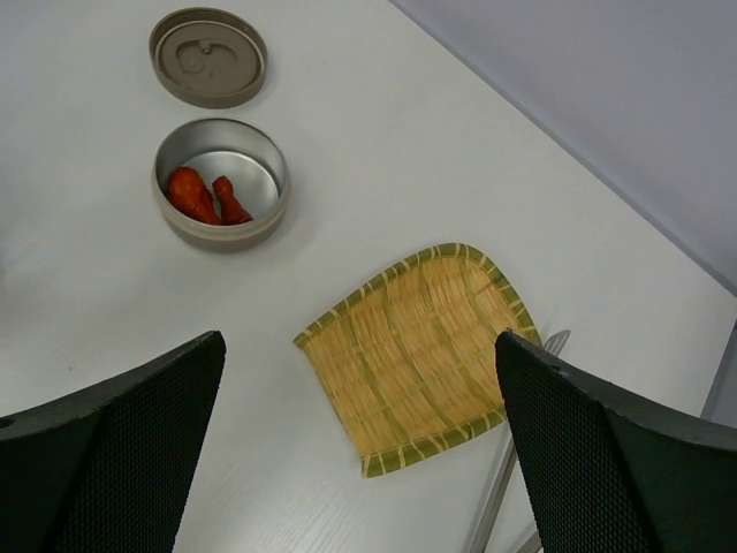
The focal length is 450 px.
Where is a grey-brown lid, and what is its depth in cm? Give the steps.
Position in the image: (209, 57)
Endpoints: (151, 58), (266, 58)
Apparent size = 266 - 151 = 115 px
Real size ≈ 11.5 cm
Distance from the camera = focal length * real size / apparent size = 450 * 11.5 / 115 = 45.0 cm
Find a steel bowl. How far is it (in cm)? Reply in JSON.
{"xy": [232, 149], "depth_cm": 42.8}
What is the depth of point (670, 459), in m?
0.065
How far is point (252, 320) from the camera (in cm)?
39.7
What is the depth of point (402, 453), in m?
0.363
